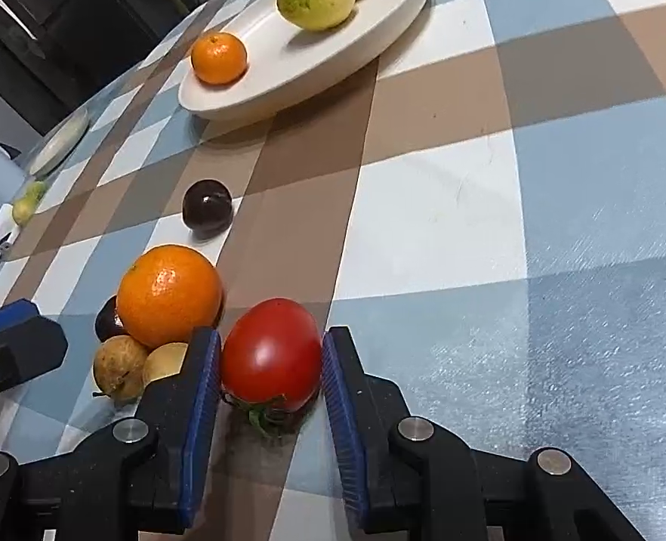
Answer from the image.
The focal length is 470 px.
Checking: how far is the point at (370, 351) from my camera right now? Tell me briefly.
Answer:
14.1 cm or so.
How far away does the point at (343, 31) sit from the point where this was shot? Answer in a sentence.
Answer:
I'd estimate 27.6 cm.
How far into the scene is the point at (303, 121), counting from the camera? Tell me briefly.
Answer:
Around 24.1 cm.
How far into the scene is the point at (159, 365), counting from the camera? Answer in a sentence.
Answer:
The depth is 14.4 cm.
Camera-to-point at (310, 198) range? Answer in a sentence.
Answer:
I'd say 19.9 cm.
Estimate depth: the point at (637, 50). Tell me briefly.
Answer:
About 14.6 cm.
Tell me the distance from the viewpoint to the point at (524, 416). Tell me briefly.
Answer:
10.7 cm from the camera.
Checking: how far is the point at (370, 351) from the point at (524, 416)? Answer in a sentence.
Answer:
I'd say 5.2 cm.
